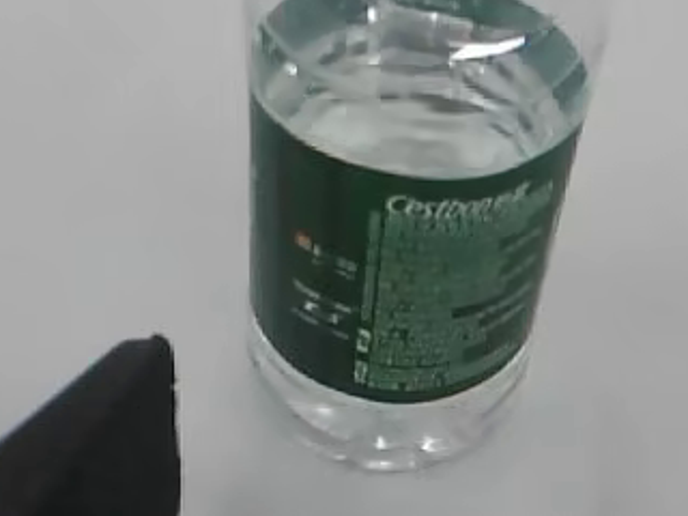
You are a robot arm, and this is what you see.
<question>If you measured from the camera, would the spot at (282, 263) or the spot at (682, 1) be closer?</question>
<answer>The spot at (282, 263).</answer>
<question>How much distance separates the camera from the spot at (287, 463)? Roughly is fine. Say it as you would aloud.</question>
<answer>Twenty-one centimetres.</answer>
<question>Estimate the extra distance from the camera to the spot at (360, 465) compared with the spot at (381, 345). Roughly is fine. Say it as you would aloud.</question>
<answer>Three centimetres.</answer>
